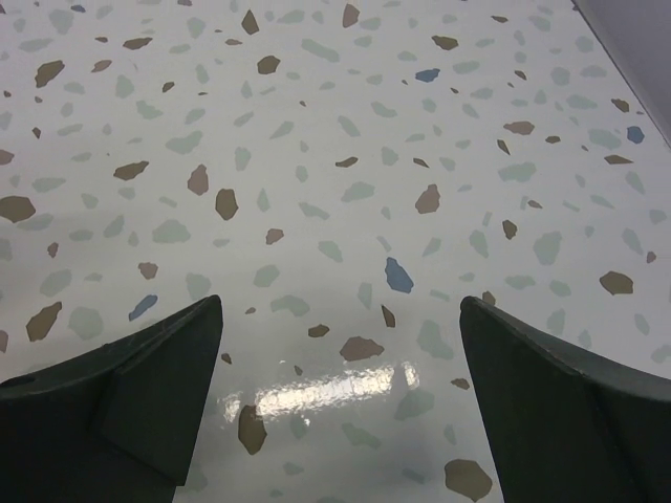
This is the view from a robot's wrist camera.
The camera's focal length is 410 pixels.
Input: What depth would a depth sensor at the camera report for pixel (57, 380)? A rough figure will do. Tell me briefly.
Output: The photo places pixel (57, 380) at a depth of 73 millimetres.
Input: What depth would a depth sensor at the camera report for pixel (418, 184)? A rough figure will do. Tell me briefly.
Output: The photo places pixel (418, 184) at a depth of 246 millimetres.
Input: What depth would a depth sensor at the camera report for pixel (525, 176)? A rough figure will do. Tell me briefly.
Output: The photo places pixel (525, 176) at a depth of 255 millimetres.
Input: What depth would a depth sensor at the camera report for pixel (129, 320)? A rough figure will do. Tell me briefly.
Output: The photo places pixel (129, 320) at a depth of 199 millimetres.
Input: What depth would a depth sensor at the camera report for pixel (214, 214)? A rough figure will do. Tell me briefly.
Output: The photo places pixel (214, 214) at a depth of 228 millimetres.
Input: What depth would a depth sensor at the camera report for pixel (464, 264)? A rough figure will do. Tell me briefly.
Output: The photo places pixel (464, 264) at a depth of 225 millimetres.
